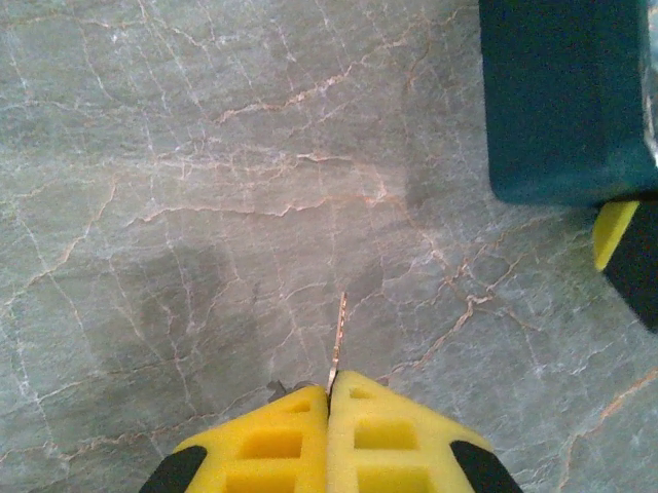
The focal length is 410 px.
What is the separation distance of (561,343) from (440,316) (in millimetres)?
75

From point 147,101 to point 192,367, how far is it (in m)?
0.100

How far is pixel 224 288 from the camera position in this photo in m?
0.153

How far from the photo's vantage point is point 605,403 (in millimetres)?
213

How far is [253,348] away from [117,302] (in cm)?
5.1

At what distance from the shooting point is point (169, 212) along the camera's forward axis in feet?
0.487

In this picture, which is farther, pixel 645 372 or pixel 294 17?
pixel 645 372

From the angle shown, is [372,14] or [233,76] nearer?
[233,76]

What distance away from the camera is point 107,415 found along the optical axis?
13.8cm

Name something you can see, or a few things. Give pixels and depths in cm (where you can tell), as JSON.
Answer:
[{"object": "box", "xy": [565, 92], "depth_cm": 15.7}, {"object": "key", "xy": [338, 340]}]

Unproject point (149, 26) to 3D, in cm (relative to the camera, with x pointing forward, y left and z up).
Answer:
(15.0, 6.5, 8.3)

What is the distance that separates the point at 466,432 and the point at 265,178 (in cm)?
12.1

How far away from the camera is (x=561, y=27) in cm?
15.9

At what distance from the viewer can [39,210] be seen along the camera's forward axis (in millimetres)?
135

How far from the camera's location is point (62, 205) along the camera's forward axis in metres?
0.137

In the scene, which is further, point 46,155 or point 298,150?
point 298,150

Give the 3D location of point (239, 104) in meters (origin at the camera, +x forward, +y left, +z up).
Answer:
(0.159, 0.034, 0.057)

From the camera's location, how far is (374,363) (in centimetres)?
17.2
